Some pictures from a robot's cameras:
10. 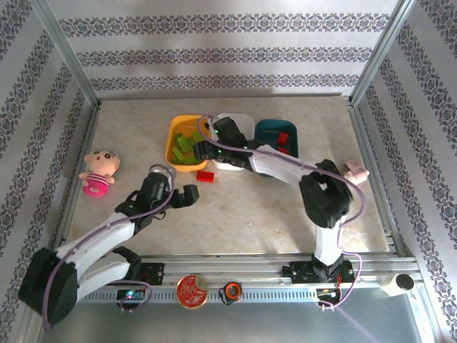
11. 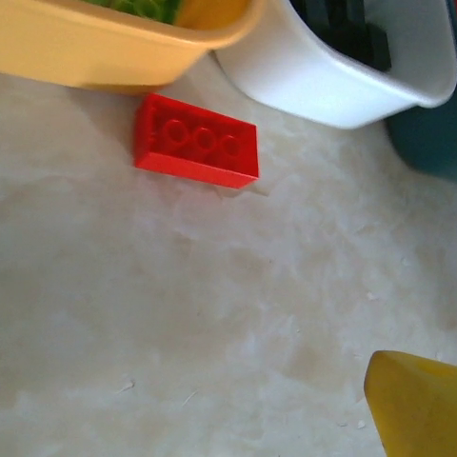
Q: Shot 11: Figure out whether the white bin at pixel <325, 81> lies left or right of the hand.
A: right
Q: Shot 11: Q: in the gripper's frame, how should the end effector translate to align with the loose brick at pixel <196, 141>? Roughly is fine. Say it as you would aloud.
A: right: nine millimetres, then up: thirty-one millimetres
